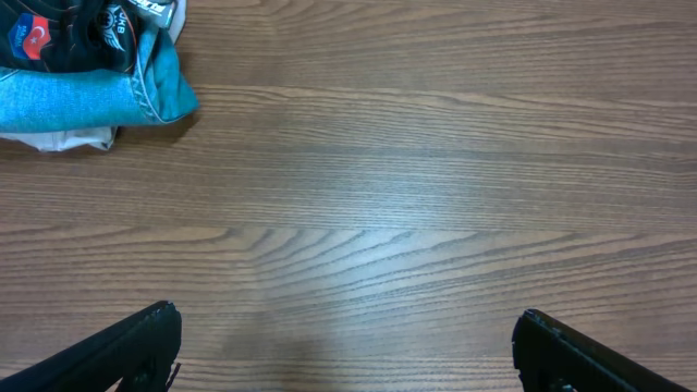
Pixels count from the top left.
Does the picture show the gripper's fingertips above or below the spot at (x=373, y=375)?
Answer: The gripper's fingertips appear above the spot at (x=373, y=375) in the picture.
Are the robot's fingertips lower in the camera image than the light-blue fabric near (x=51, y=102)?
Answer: Yes.
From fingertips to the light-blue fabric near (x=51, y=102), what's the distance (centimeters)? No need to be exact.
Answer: It measures 34 centimeters.
